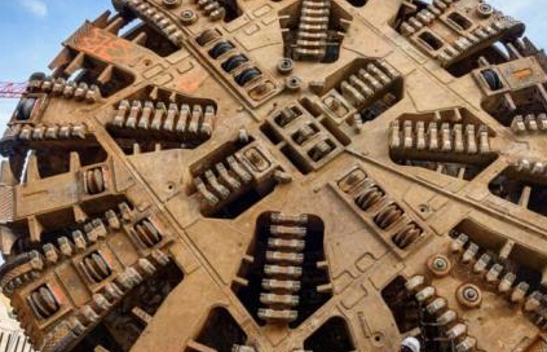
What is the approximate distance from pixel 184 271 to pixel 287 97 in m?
3.25

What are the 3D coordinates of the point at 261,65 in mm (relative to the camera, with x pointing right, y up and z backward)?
(-170, 1849, -8059)

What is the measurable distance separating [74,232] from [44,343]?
1.39 m

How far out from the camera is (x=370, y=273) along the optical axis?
18.5ft

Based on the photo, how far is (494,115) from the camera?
292 inches

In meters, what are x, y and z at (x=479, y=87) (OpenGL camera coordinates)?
(3.29, 1.41, -7.24)

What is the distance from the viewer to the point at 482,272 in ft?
17.3

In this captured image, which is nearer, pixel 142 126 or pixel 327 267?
pixel 327 267

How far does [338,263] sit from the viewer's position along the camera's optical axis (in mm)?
5769

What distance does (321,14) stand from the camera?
857 centimetres

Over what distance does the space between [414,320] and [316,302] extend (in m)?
1.46

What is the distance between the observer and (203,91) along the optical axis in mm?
7788

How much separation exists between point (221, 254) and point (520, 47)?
6350mm

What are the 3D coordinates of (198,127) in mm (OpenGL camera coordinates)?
(-1097, 708, -7159)

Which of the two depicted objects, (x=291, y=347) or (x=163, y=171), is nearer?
(x=291, y=347)

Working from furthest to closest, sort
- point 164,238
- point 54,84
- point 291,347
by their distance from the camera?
point 54,84, point 164,238, point 291,347

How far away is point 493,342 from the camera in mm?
4916

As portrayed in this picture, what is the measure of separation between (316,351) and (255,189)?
8.24 ft

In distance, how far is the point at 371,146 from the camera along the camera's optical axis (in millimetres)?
6864

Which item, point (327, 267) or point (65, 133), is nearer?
point (327, 267)

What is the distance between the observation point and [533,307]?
5.02 meters

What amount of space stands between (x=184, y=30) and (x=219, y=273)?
15.8 ft

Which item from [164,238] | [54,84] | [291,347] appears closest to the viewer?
[291,347]
